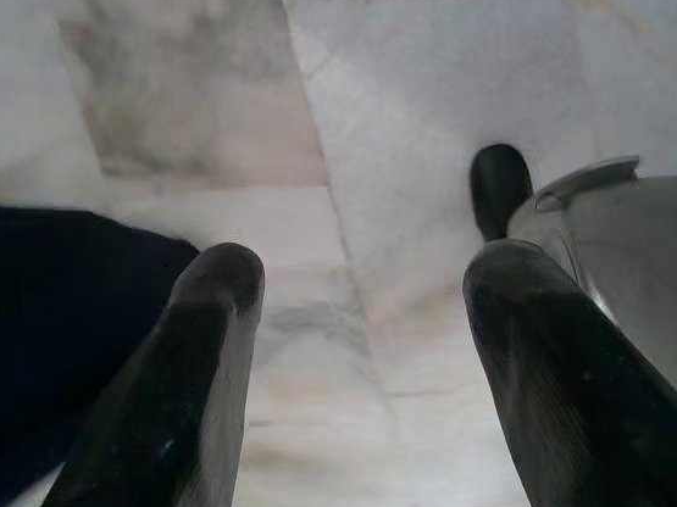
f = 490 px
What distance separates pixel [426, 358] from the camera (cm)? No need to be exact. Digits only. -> 63
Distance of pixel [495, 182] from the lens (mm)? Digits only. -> 561
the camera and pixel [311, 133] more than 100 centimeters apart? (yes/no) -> no
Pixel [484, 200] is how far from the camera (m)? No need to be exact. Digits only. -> 0.57
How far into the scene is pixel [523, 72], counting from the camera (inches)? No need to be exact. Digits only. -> 22
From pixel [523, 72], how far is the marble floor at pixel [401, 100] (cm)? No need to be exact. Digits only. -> 14
